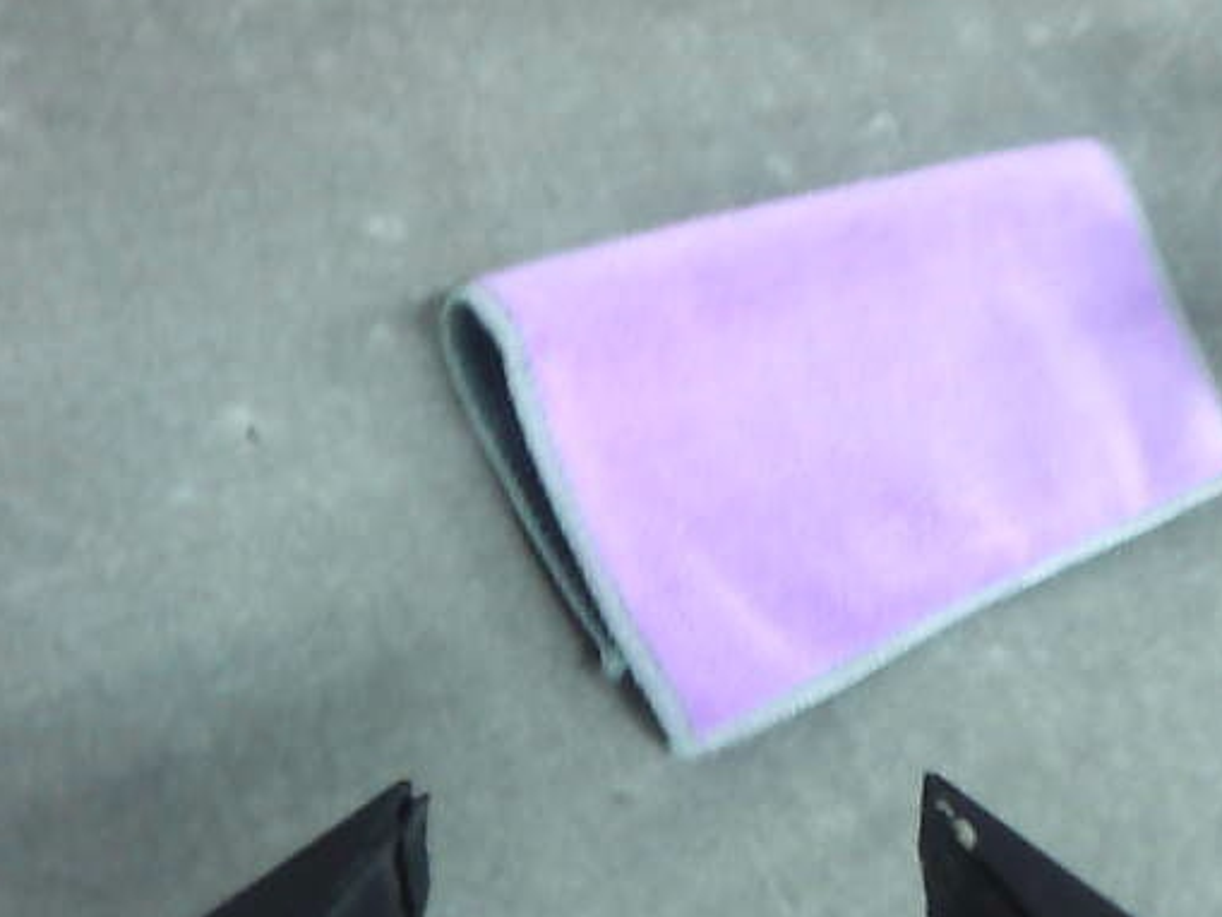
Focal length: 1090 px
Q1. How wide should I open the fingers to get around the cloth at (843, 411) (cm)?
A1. 13.3

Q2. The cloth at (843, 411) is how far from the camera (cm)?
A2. 31.3

